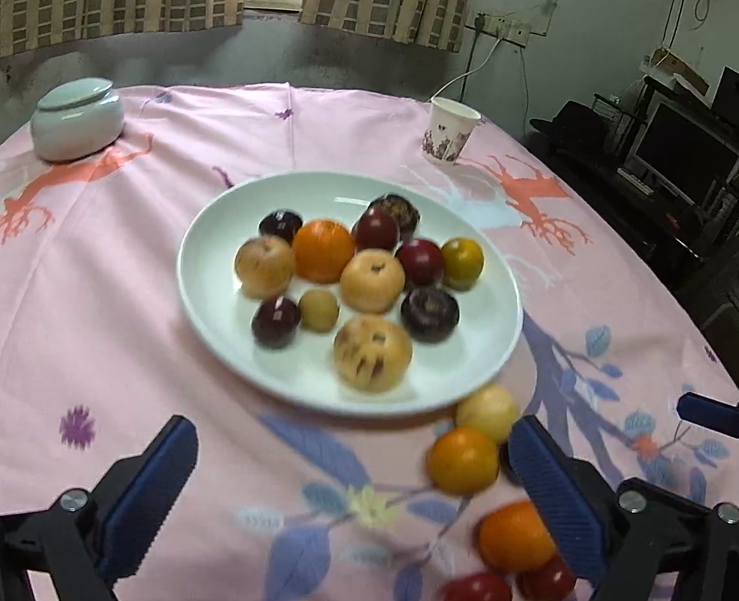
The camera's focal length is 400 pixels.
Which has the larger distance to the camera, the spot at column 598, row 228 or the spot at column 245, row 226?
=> spot at column 598, row 228
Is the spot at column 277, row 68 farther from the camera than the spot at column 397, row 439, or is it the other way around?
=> spot at column 277, row 68
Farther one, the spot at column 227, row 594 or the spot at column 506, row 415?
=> spot at column 506, row 415
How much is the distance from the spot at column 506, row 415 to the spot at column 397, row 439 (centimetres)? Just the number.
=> 6.5
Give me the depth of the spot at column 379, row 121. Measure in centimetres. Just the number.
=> 59.1
